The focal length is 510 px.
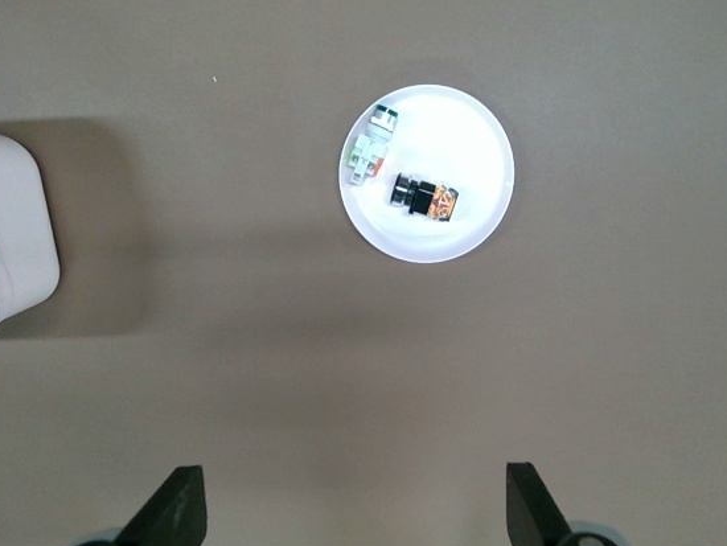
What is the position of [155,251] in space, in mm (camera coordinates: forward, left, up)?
(615, 245, 25)

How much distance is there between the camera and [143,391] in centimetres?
65.5

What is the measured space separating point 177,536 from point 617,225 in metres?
0.536

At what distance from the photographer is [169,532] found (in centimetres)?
12.6

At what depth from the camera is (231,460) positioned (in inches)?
25.97

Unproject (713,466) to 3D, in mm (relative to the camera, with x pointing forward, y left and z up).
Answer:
(582, -419, -232)

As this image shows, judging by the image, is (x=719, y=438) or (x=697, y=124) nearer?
(x=697, y=124)

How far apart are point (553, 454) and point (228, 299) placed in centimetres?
43.4

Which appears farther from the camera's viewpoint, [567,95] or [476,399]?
[476,399]

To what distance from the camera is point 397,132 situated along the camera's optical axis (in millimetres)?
550

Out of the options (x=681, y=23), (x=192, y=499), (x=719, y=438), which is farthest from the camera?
(x=719, y=438)

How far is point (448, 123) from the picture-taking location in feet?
1.776

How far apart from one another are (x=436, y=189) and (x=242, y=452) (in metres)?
0.410

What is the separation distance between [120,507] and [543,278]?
2.067ft

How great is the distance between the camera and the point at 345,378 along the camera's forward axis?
2.025 feet

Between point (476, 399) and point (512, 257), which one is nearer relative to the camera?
point (512, 257)

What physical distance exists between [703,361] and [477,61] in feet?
1.377

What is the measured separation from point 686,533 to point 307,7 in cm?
75.9

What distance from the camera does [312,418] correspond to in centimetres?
63.3

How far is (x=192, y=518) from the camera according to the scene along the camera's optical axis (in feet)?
0.463

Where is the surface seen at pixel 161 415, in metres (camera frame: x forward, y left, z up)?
(0.659, 0.257, -0.183)

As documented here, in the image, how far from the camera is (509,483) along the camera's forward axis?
0.145 meters

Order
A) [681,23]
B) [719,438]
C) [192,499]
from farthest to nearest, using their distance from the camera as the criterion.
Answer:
[719,438], [681,23], [192,499]
